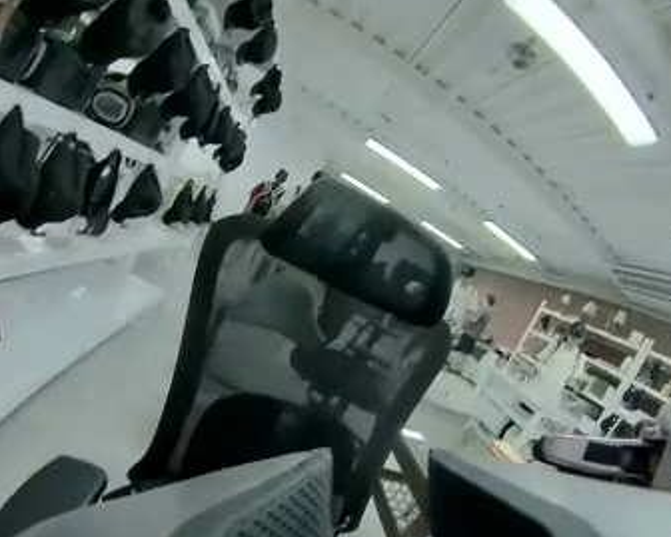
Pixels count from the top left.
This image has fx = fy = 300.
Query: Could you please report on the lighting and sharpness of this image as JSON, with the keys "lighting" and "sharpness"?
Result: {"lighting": "bright, from ceiling lights", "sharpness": "somewhat blurry"}
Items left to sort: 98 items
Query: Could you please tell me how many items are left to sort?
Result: 98 items
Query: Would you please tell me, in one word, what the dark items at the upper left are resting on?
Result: Shelves
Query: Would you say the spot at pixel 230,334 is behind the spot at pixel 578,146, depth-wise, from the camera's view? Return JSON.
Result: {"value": false}
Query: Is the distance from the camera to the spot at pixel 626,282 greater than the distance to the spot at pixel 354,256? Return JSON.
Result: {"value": true}
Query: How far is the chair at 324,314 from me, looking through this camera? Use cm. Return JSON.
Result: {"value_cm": 56.4}
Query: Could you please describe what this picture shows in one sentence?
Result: A tilted view of a bright indoor workspace shows a black mesh-backed office chair in the middle, white shelves holding dark items on the left, and people and cluttered racks in the background.
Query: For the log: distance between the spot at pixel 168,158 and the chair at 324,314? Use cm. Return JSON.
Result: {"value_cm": 115.7}
